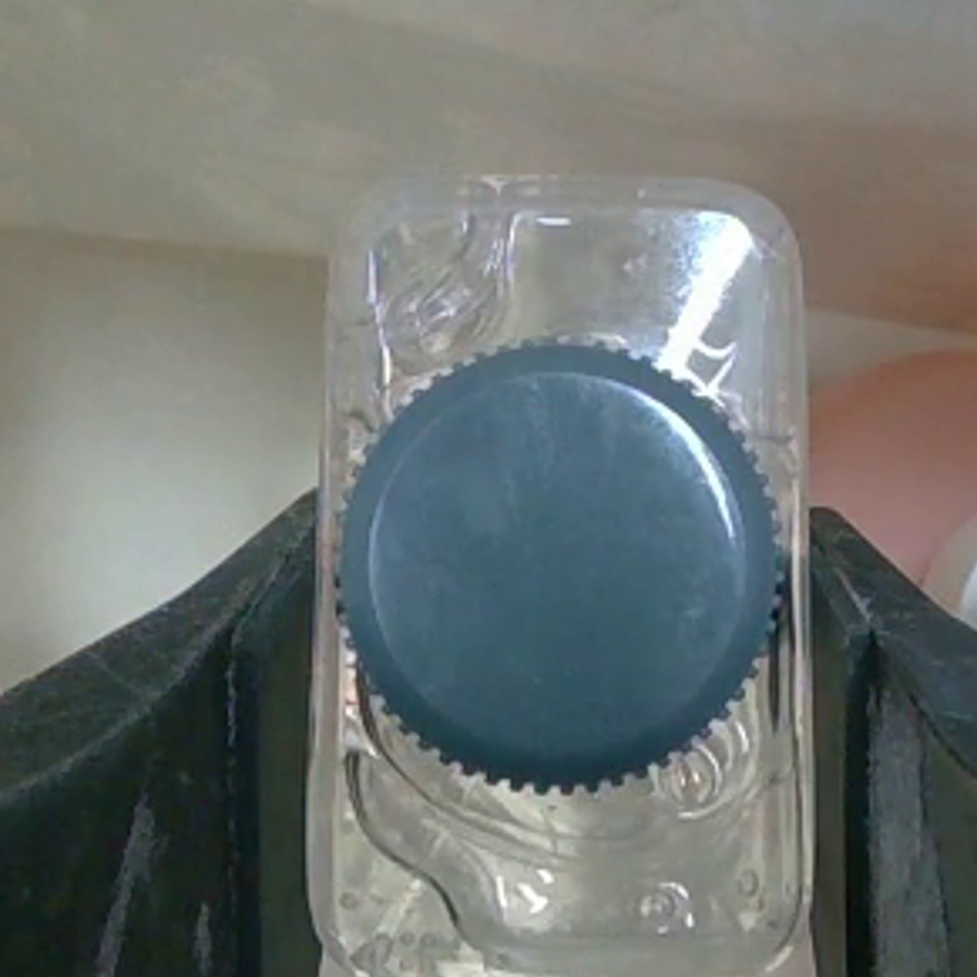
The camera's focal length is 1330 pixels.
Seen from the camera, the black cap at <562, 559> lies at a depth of 4 in.
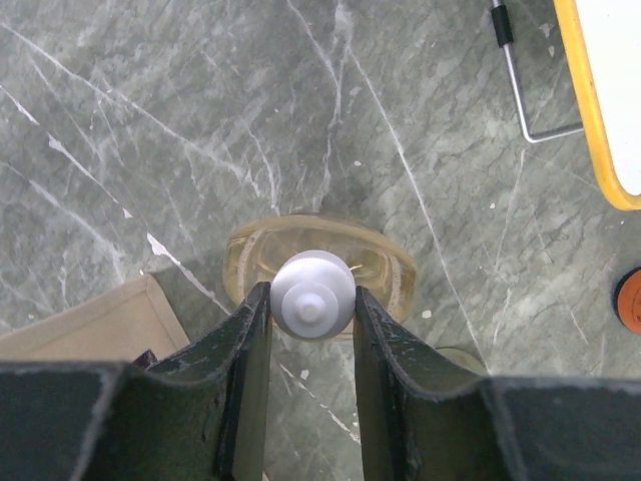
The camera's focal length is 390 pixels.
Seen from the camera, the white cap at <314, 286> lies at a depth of 5 in.
